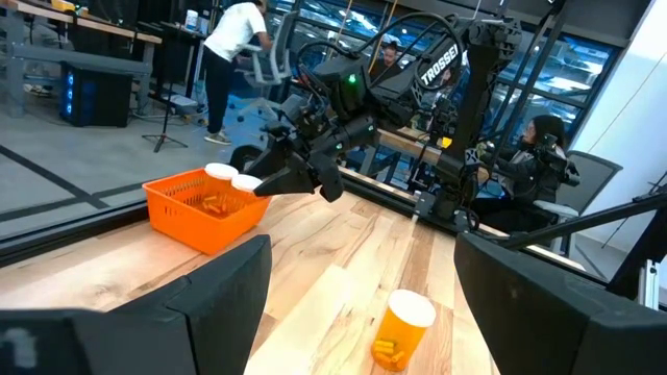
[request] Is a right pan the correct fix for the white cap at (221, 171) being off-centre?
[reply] no
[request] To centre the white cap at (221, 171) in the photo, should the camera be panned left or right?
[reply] left
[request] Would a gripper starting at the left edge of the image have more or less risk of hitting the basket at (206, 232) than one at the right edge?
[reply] more
